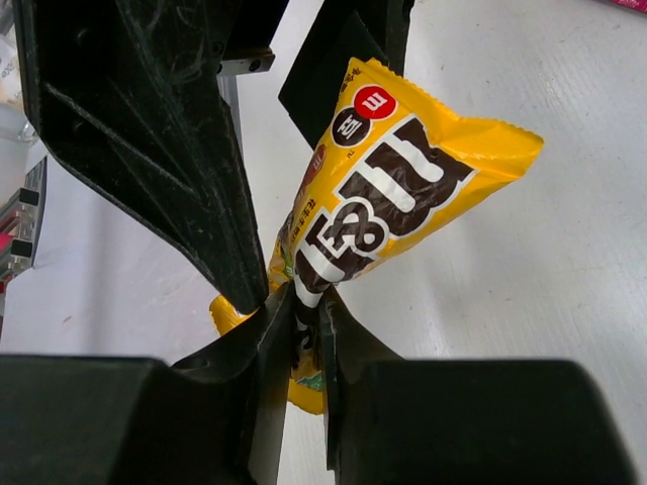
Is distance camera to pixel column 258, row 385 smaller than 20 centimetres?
Yep.
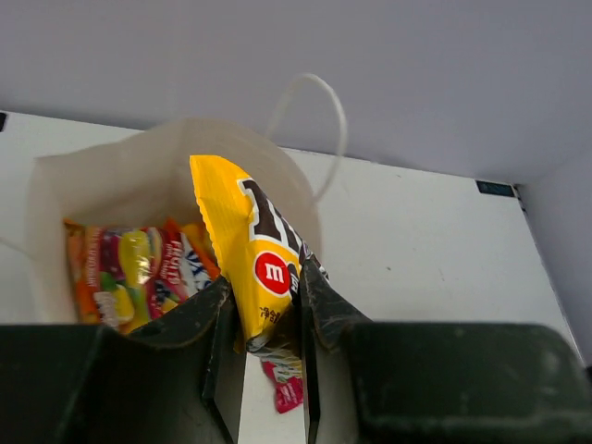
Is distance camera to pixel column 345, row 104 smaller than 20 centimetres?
Nope.
